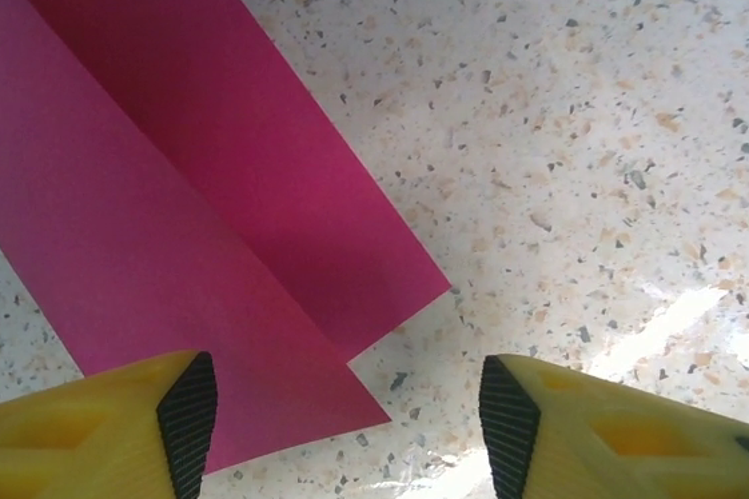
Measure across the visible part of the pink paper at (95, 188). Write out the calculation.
Actual size ≈ 5.2 cm
Opposite edges: (9, 259), (152, 142)
Size in pixels = √((152 − 9)² + (259 − 142)²) = 185 px
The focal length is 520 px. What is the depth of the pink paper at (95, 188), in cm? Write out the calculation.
Depth = focal length × actual size ÷ size in pixels = 520 × 5.2 ÷ 185 = 14.6 cm
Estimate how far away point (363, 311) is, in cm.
13.6
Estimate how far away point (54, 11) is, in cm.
14.7
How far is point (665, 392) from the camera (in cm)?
12.8
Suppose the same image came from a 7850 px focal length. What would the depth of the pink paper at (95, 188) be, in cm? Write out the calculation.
Depth = focal length × actual size ÷ size in pixels = 7850 × 5.2 ÷ 185 = 220.6 cm
